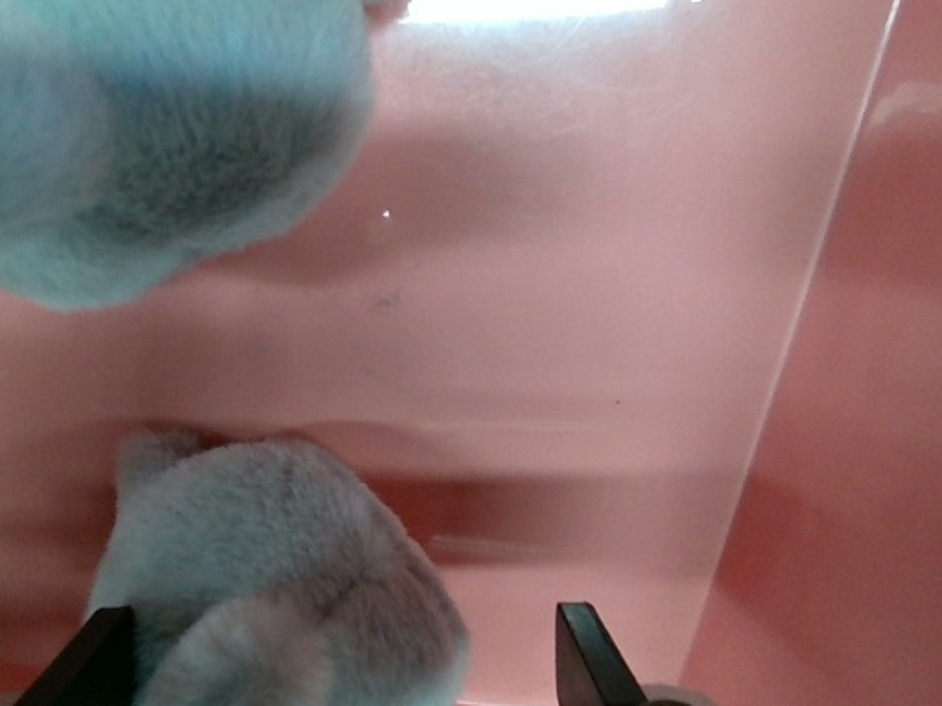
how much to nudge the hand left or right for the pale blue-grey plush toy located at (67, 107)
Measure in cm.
left 2.9

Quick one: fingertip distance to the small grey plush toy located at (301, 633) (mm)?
35

